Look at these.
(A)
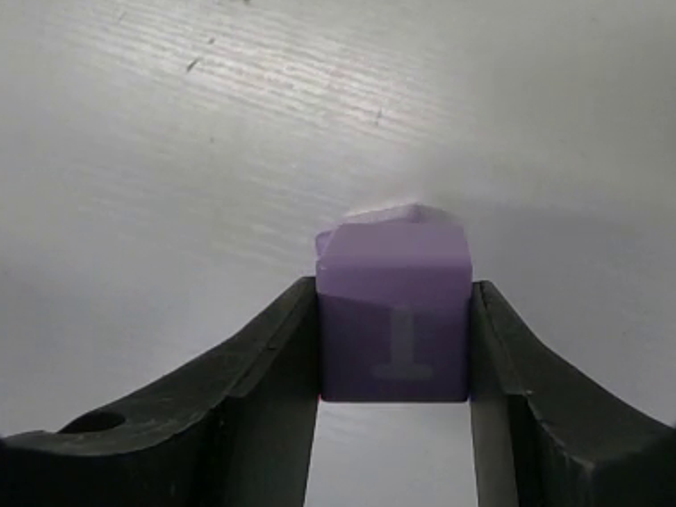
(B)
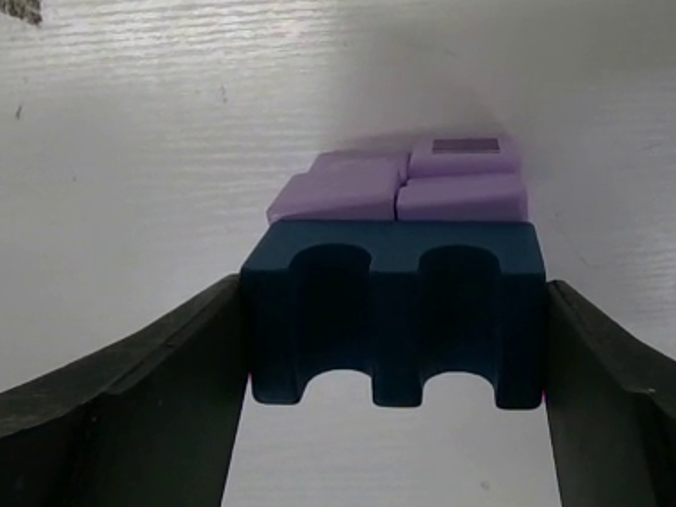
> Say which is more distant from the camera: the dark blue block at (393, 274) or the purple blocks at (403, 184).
The purple blocks
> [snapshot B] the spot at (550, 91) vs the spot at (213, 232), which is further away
The spot at (213, 232)
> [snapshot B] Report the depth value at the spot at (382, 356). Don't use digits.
Fourteen centimetres
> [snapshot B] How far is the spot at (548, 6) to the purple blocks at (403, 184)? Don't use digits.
Seven centimetres
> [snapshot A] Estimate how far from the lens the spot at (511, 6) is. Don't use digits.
Twenty-one centimetres
